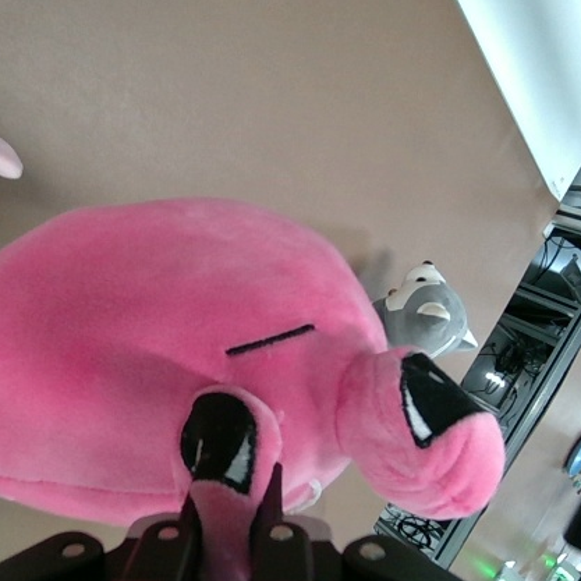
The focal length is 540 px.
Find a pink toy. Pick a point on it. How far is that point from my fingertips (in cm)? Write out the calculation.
Where the fingertips would meet: at (237, 513), depth ≈ 16.4 cm
Pink toy: at (138, 349), depth ≈ 17.1 cm
Forward = object depth - fingertip depth = 17.1 - 16.4 = 0.7 cm
Right of the fingertips ≈ -3.2 cm
Down from the fingertips ≈ -5.0 cm
Distance = √(forward² + right² + down²) = √(0.7² + (-3.2)² + (-5.0)²) = 6.0 cm
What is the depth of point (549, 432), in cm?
172.4
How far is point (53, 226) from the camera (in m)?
0.185
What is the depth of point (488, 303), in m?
1.053
